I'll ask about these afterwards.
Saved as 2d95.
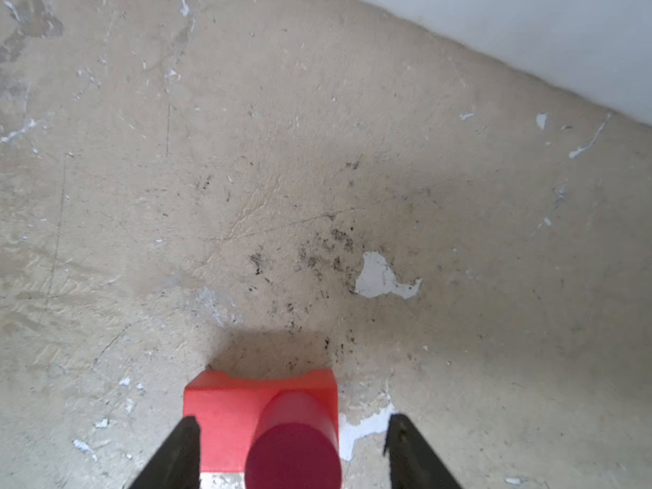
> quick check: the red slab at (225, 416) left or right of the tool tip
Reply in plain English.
Left, judging by the image.
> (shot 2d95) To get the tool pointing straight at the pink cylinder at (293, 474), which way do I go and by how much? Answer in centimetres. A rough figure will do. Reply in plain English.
The offset is 0 centimetres to the right and 2 centimetres down.
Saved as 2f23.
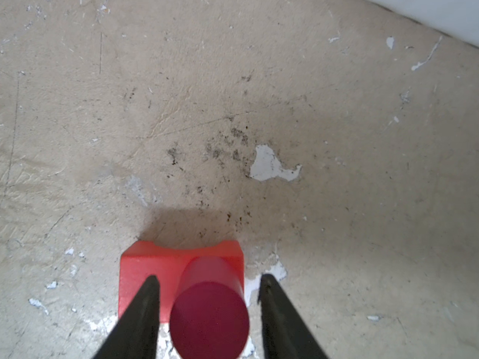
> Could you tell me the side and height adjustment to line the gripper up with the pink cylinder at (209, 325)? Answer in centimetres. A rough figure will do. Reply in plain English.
Just 0 centimetres to the right and 1 centimetre down.
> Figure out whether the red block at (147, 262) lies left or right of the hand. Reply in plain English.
Left, judging by the image.
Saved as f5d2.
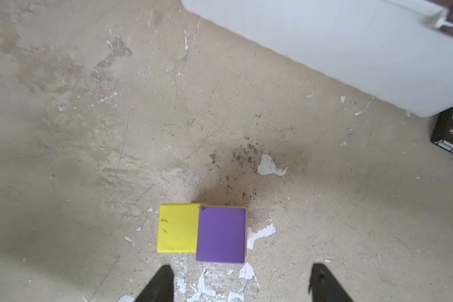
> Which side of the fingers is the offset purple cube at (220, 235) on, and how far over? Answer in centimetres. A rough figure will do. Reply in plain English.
Something like 1 centimetre to the left.
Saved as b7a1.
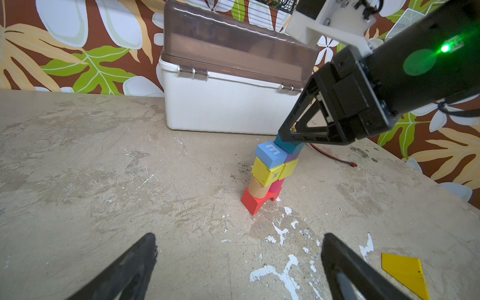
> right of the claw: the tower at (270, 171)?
Yes
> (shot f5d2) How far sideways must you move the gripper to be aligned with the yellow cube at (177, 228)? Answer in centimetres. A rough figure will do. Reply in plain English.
4 centimetres to the left or so.
